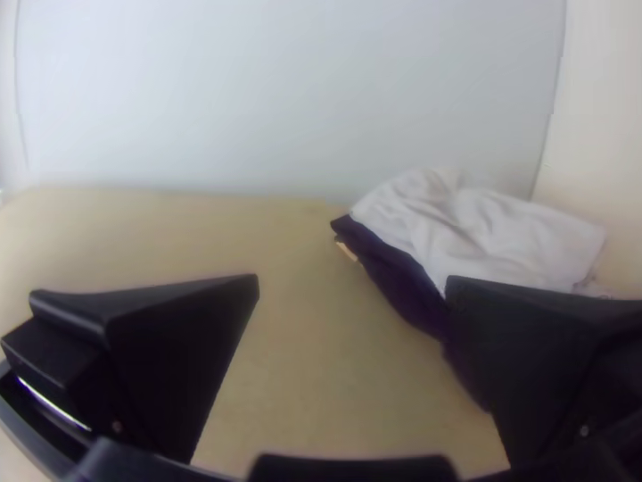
- Determine whether the spot at (308, 454) is positioned farther from the camera than the spot at (523, 57).
- No
- Tell me: the spot at (530, 70) or the spot at (375, 267), which is nearer the camera?
- The spot at (375, 267)
- Can you measure the spot at (523, 57) to the spot at (530, 70)?
- 1.5 inches
- Checking: how far is the spot at (308, 454) from the spot at (556, 270)?
- 11.1 inches
- Which is at less depth: the spot at (137, 35) or the spot at (556, 270)?
- The spot at (556, 270)
- What's the camera depth reading for the spot at (407, 331)?
- 12.5 inches
- The spot at (407, 331) is how far from the spot at (137, 35)?
- 34.0 inches
